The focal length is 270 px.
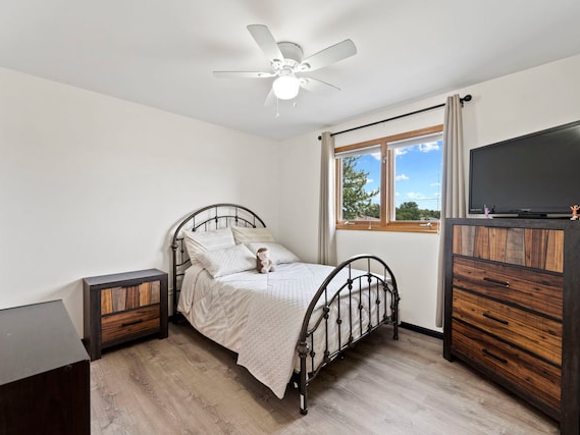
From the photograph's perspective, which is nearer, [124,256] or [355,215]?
[124,256]

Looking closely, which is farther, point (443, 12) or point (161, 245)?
point (161, 245)

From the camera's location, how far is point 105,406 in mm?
1807

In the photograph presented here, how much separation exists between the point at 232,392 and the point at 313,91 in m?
2.46

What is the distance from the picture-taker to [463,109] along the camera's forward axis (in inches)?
104

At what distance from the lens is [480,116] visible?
2536 mm

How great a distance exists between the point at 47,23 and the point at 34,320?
1.83m

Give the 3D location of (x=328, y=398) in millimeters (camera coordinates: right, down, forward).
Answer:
(270, 1272, 1912)

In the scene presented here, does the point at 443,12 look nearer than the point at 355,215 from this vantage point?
Yes

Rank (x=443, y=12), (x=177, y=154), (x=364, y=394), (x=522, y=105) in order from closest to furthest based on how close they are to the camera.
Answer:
1. (x=443, y=12)
2. (x=364, y=394)
3. (x=522, y=105)
4. (x=177, y=154)

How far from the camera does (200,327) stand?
2661 mm

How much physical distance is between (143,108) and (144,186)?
86 cm

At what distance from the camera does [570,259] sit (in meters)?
1.57

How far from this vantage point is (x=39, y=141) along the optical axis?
2.39 meters

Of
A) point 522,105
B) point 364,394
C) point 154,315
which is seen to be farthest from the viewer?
point 154,315

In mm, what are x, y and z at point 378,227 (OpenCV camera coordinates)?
(1074, 124, 3313)

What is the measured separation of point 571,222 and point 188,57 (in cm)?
274

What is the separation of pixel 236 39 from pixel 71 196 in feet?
6.87

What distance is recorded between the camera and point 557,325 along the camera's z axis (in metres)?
1.63

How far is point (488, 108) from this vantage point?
2.49 metres

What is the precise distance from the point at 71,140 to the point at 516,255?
3804 millimetres

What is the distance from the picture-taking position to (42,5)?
158 cm

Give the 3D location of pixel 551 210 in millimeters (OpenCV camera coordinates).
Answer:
(1824, -50, 1910)
